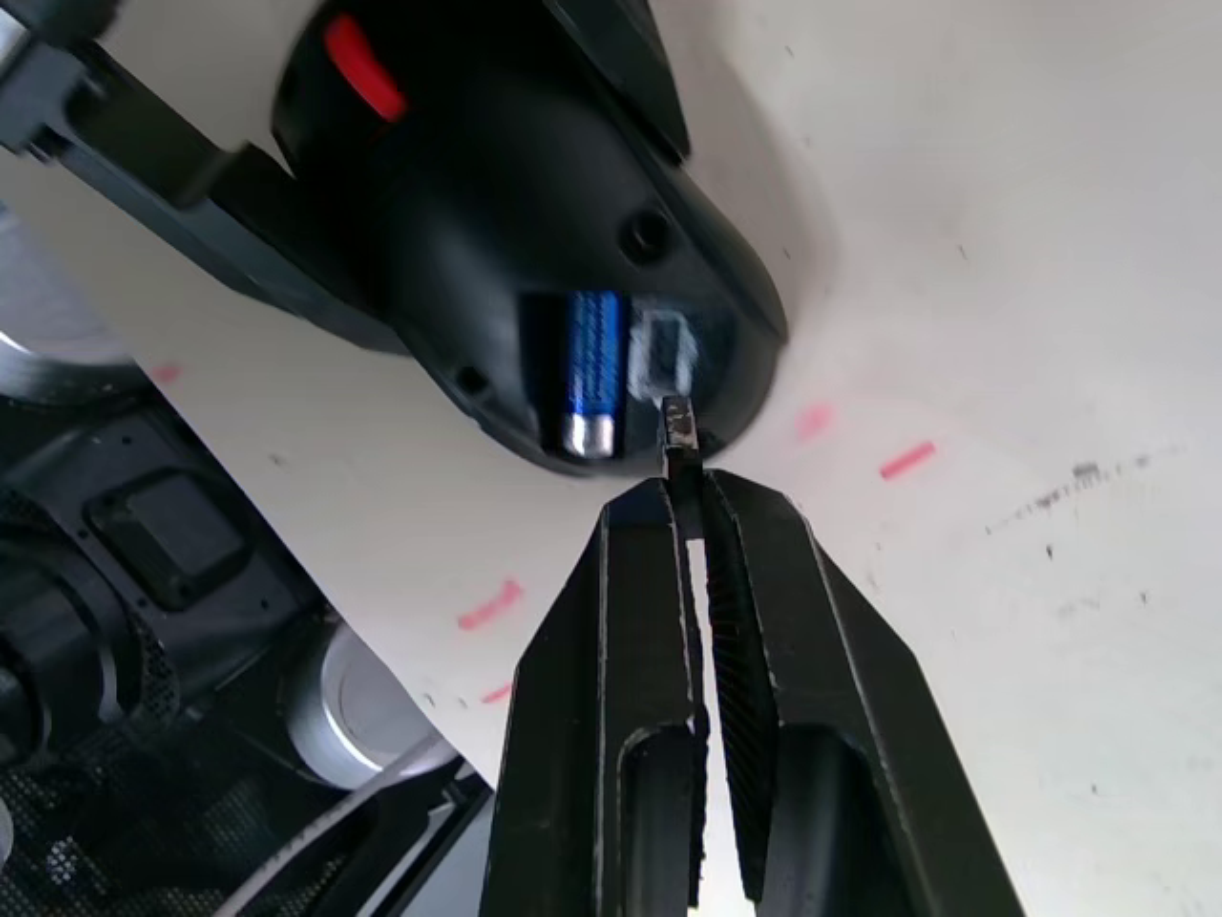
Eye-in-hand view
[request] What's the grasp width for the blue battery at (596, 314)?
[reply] about 0.010m
